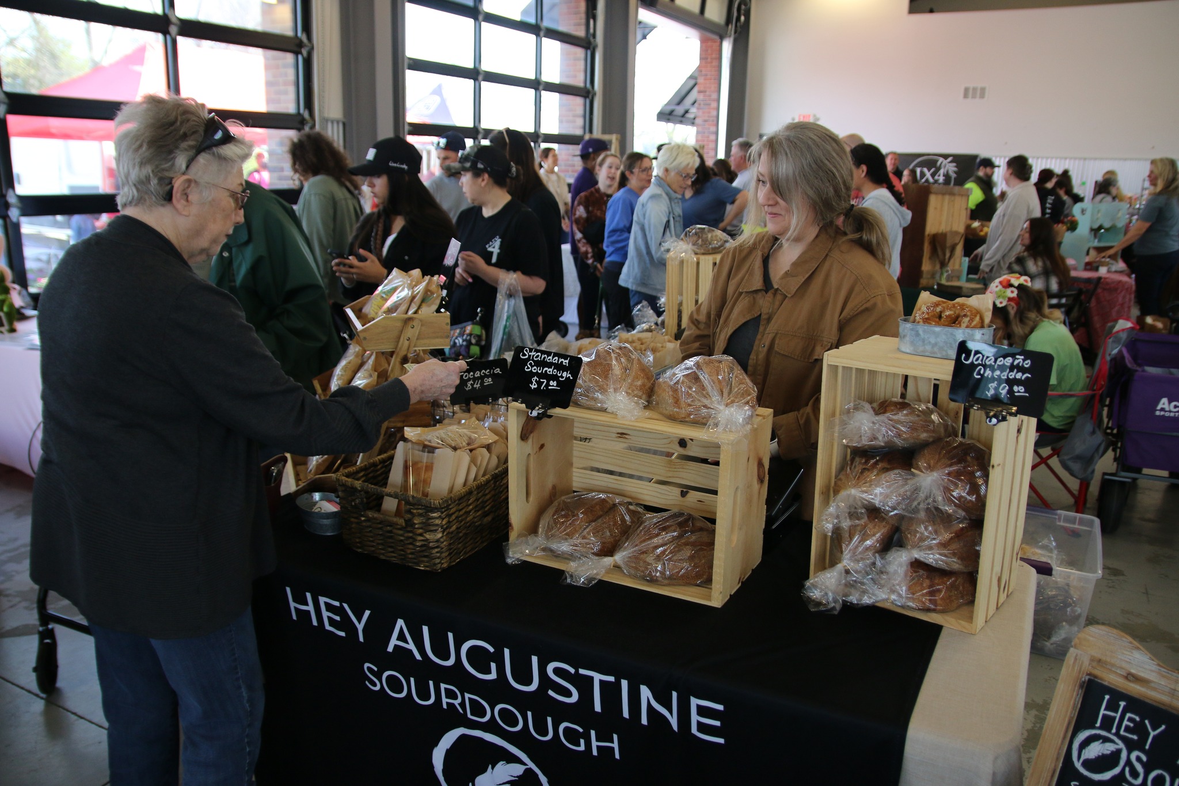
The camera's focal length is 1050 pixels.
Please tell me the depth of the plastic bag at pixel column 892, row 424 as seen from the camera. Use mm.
1912mm.

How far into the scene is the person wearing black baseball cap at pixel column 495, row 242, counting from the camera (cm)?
381.8cm.

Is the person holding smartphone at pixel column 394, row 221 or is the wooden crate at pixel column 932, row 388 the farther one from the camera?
The person holding smartphone.

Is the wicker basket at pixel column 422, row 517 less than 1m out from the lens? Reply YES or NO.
NO.

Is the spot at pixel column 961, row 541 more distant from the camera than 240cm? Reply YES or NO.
NO.

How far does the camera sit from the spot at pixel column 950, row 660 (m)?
1.807m.

